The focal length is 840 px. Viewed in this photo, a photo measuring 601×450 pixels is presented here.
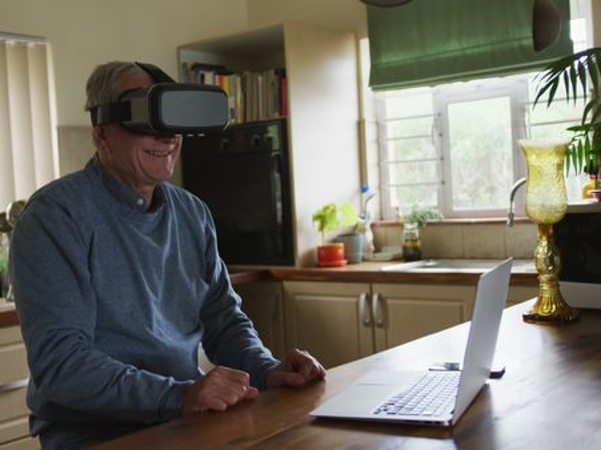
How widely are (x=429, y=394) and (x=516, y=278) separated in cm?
191

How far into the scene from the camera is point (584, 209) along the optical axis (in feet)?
7.42

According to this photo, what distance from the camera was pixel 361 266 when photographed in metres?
3.79

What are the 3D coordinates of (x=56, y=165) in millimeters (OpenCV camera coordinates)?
(-1111, -270, 3769)

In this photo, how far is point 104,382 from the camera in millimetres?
1514

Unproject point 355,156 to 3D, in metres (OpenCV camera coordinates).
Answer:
(0.28, -0.35, 4.28)

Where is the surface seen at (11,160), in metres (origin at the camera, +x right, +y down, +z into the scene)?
(-1.27, -0.28, 3.62)

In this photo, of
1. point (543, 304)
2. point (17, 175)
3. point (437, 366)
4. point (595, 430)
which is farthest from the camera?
point (17, 175)

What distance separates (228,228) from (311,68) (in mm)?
882

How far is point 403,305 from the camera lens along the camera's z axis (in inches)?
137

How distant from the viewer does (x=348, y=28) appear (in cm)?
429

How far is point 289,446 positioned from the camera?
45.0 inches

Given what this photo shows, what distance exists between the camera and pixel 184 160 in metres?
4.31

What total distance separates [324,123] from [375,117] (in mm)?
438

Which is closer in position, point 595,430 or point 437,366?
point 595,430

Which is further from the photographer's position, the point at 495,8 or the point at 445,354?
the point at 495,8

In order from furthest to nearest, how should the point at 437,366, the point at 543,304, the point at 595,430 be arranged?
1. the point at 543,304
2. the point at 437,366
3. the point at 595,430

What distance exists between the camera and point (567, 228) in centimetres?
231

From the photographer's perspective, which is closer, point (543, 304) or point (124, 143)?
point (124, 143)

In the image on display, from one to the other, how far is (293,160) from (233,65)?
0.92 m

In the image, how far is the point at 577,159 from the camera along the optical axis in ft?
7.41

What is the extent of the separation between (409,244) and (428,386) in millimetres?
2663

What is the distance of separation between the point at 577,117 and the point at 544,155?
1.84 m
